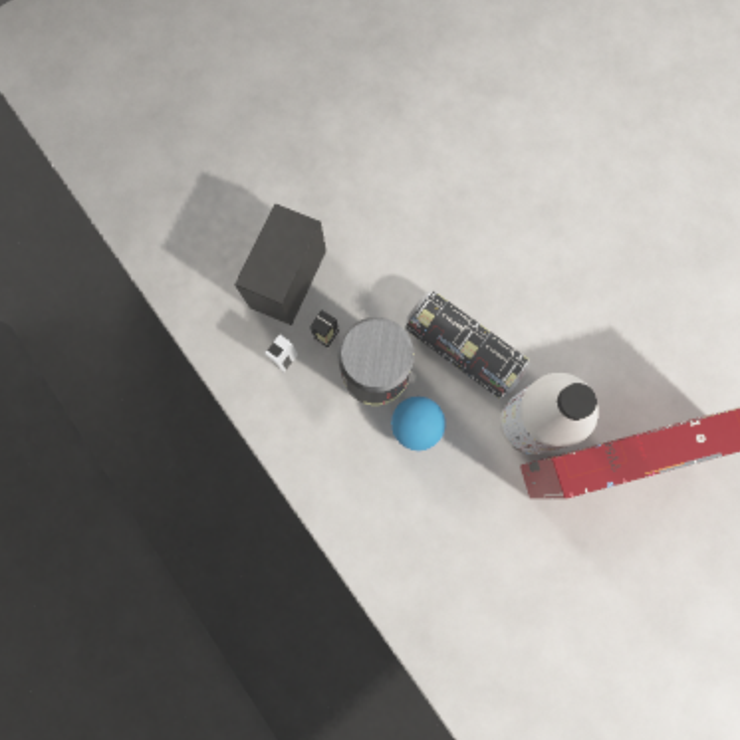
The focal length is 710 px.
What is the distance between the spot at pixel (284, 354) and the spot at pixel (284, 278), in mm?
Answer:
79 mm.
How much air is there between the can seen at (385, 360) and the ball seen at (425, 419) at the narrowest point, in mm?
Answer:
8 mm.
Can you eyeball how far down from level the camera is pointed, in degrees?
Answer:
80°.
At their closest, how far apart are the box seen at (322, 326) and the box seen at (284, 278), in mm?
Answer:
30 mm.
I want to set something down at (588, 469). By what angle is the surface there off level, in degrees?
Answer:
0°.
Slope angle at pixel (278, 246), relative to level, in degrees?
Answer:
0°.
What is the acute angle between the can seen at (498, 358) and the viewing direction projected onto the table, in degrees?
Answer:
51°.
